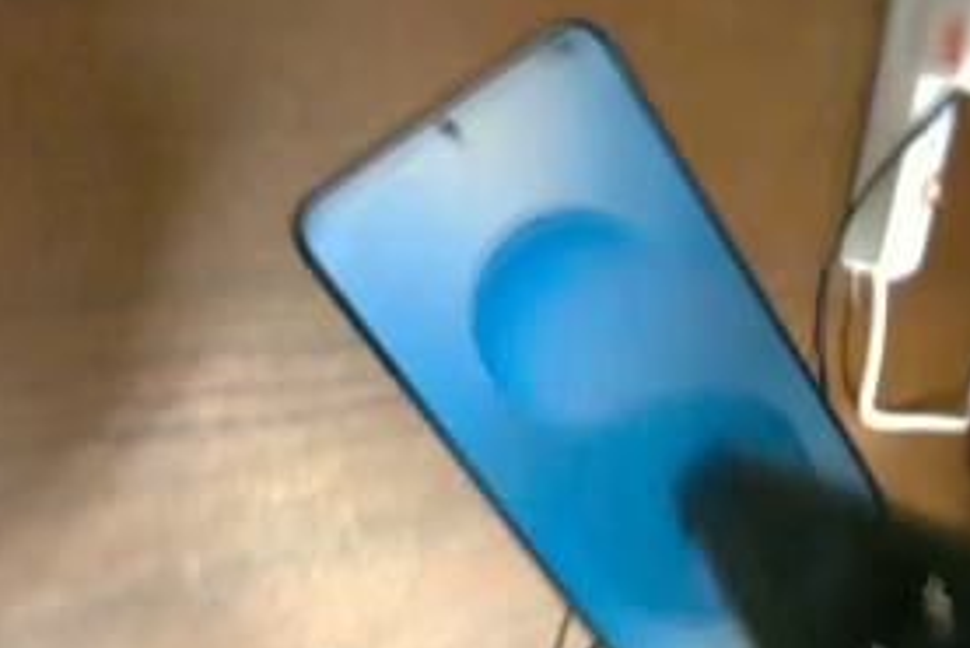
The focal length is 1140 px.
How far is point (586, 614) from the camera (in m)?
0.25
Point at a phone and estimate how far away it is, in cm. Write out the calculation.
Location: (520, 246)
Opposite edges: (488, 495), (766, 299)
Size in the image = sqrt((766 - 488)**2 + (495 - 299)**2) = 340 px
True size ~ 7.3 cm
Distance from the camera = focal length * true size / size in the image = 1140 * 7.3 / 340 = 24.5 cm
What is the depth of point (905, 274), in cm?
69.2
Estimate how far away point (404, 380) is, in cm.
22.5
